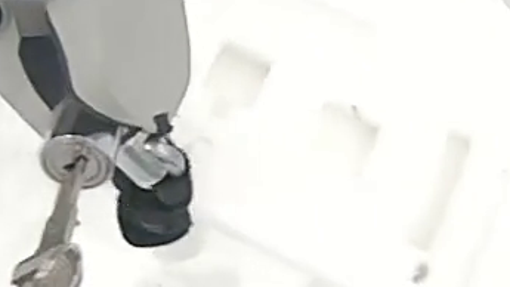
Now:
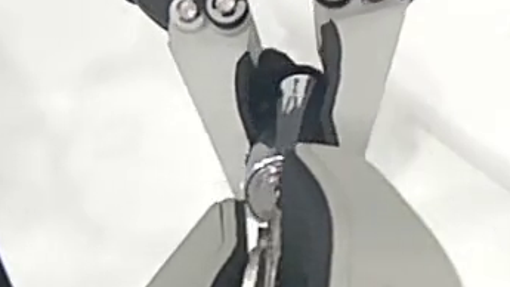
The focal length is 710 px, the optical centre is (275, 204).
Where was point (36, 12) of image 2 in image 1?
out of view
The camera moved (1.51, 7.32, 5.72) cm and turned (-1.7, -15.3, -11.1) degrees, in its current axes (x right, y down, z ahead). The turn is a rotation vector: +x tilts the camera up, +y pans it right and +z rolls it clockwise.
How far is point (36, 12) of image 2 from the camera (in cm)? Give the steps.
Same point in image 1: out of view, so can't triangulate
Depth ≈ 51.3 cm
